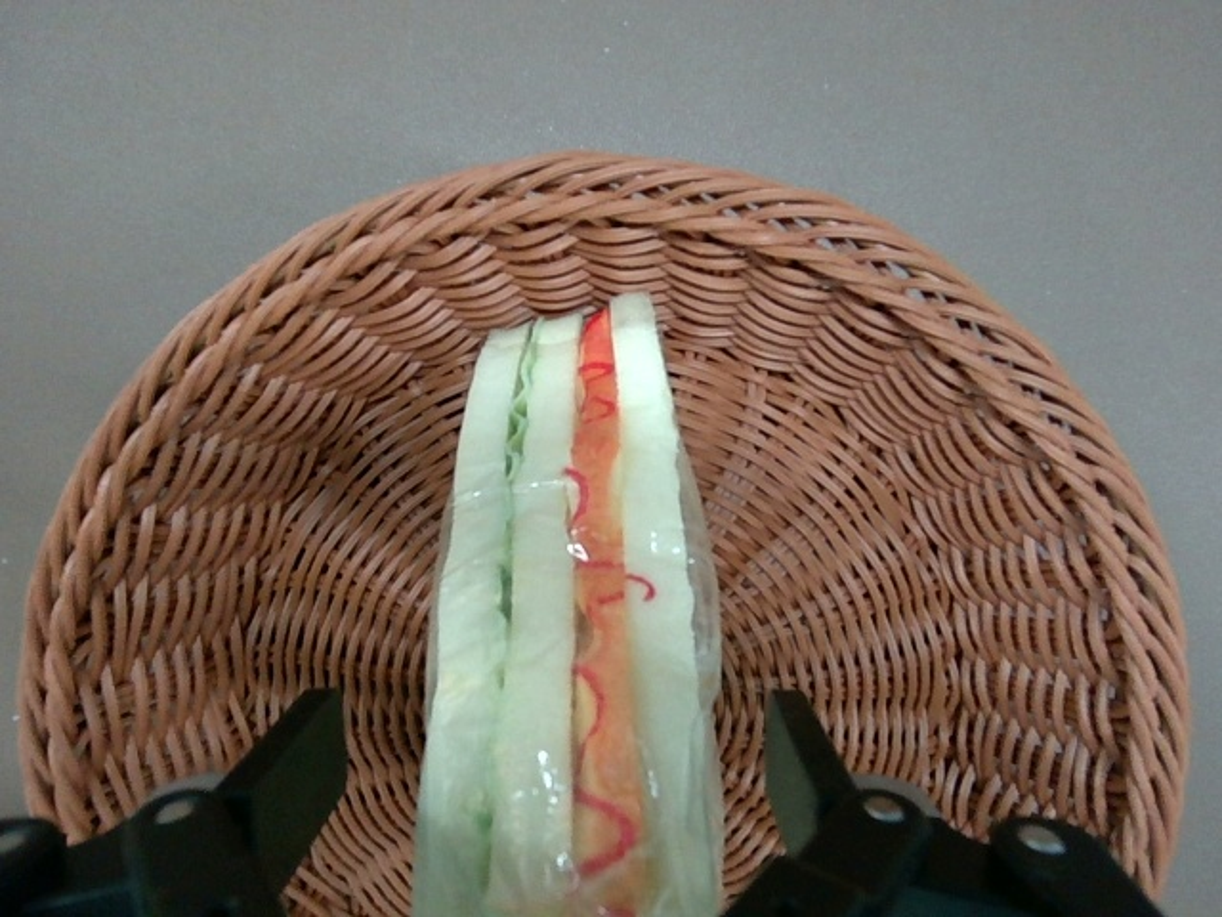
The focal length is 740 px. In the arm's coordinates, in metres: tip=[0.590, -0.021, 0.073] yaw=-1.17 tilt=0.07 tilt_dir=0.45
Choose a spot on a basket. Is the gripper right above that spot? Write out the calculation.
Basket: at (944, 564)
Going straight down, the gripper lands at: (561, 705)
Offset right in the image ≈ 0.111 m
Offset up in the image ≈ 0.016 m
Image right, in the arm's axes = (cos(yaw), sin(yaw)) = (cos(-1.17), sin(-1.17)) = (0.390, -0.921)
Image up, in the arm's axes = (-sin(yaw), cos(yaw)) = (0.921, 0.390)
Move = offset right × image right + offset up × image up = 0.111 × (0.390, -0.921) + 0.016 × (0.921, 0.390) = (0.058, -0.096) m
Goal = tip + move = (0.590, -0.021) + (0.058, -0.096) = (0.648, -0.117) m
Distance to move = √(0.058² + (-0.096)²) = 0.112 m
Lined up (within 0.02 m)? 0.112 ≥ 0.02, so no
